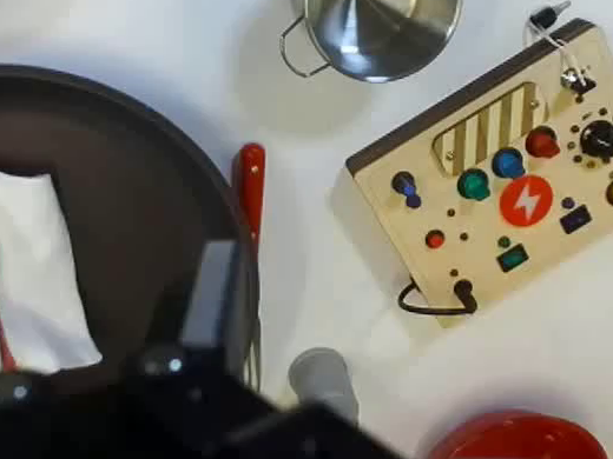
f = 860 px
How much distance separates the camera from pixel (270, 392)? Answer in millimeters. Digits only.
658
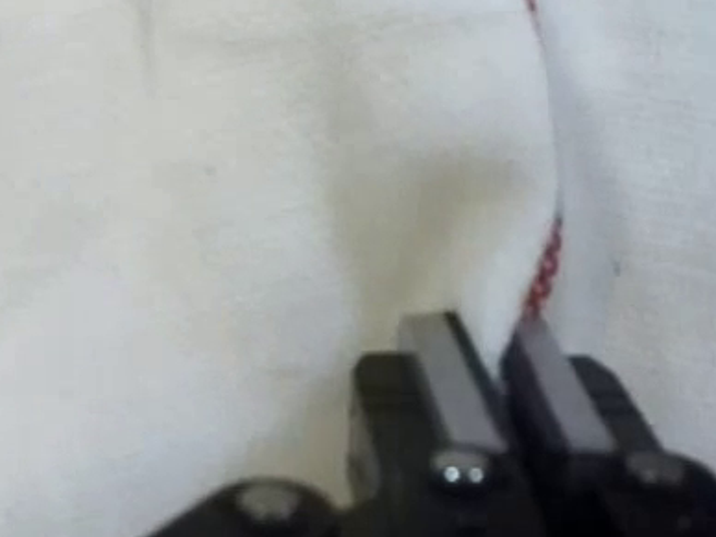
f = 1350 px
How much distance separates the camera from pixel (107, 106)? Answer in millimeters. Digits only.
176
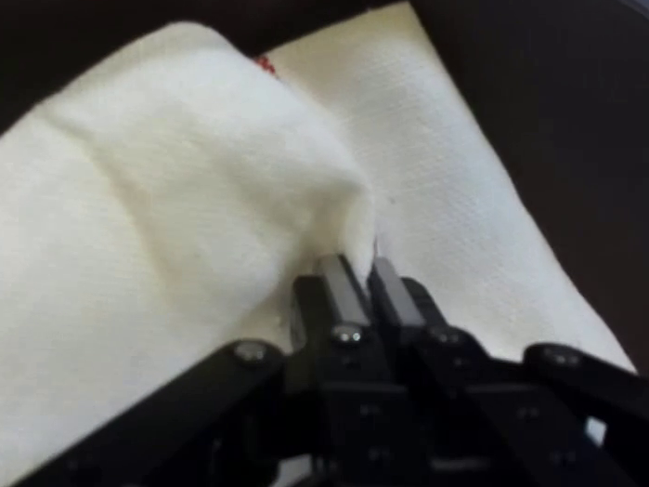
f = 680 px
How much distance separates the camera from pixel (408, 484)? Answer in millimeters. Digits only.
86
